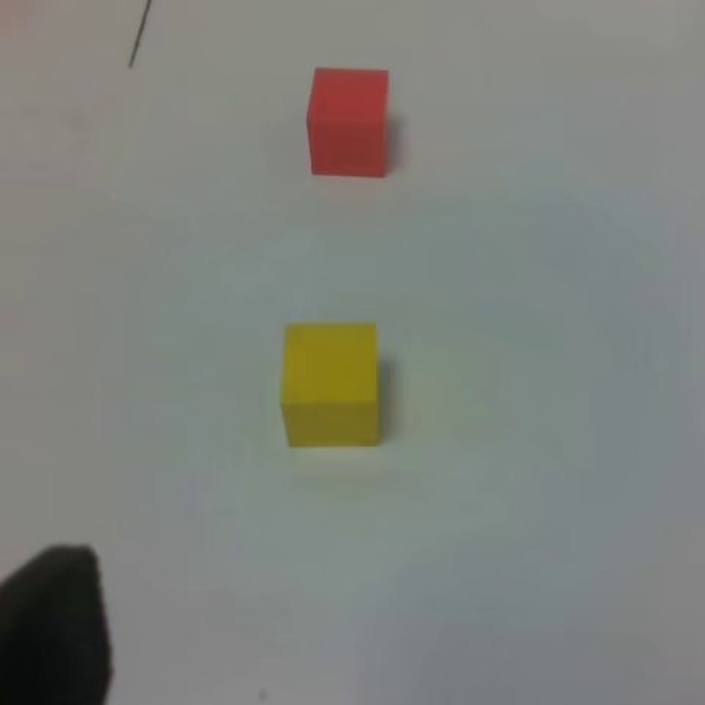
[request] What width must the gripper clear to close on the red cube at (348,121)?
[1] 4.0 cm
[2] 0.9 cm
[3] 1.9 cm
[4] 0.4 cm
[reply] 1
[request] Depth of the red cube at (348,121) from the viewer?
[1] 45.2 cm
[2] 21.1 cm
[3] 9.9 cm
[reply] 1
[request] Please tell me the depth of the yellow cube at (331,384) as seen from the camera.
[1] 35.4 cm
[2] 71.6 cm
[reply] 1
